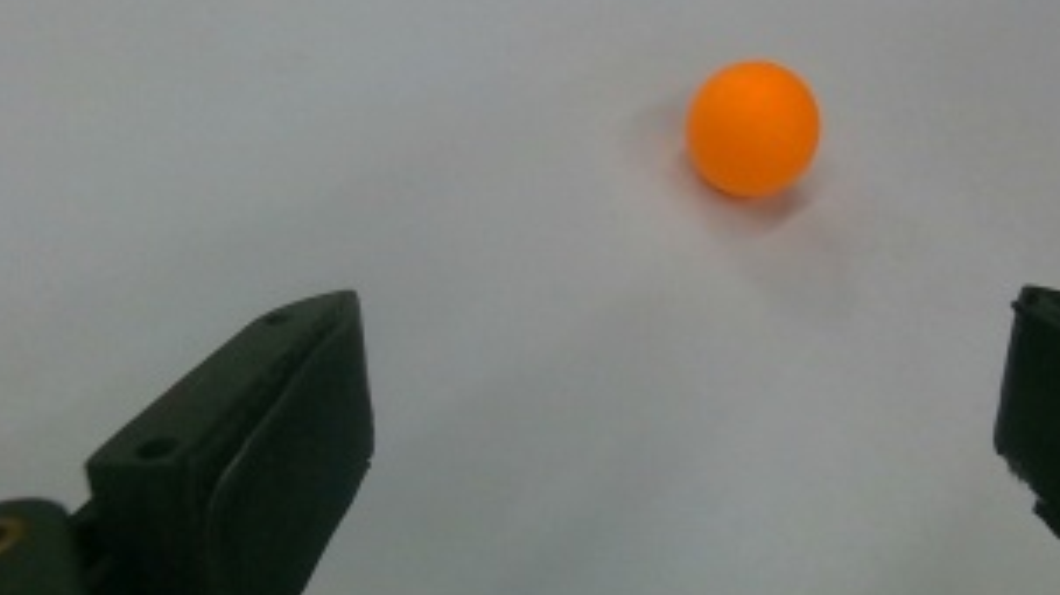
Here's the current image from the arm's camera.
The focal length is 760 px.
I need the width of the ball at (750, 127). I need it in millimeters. Approximately 38 millimeters
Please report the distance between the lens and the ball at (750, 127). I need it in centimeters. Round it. Approximately 21 centimeters
